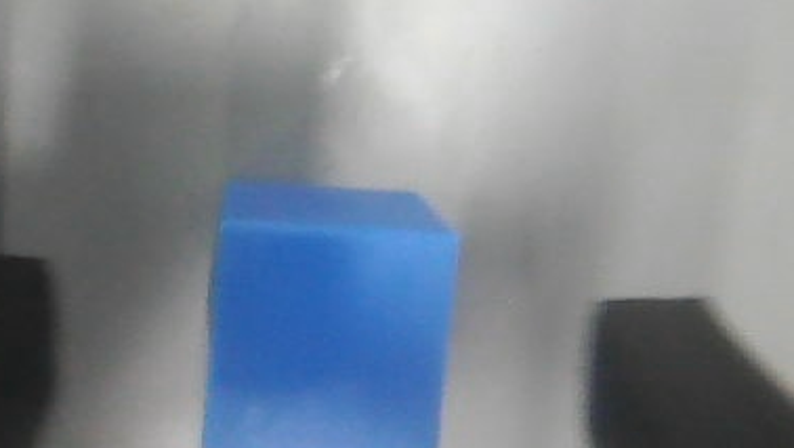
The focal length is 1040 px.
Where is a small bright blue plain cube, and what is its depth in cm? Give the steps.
Location: (332, 293)
Edges: (214, 318), (448, 334)
Size in the image = sqrt((448 - 214)**2 + (334 - 318)**2) = 235 px
True size ~ 3.2 cm
Distance from the camera = focal length * true size / size in the image = 1040 * 3.2 / 235 = 14.2 cm
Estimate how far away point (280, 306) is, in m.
0.14
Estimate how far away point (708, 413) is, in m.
0.09
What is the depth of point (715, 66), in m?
0.18
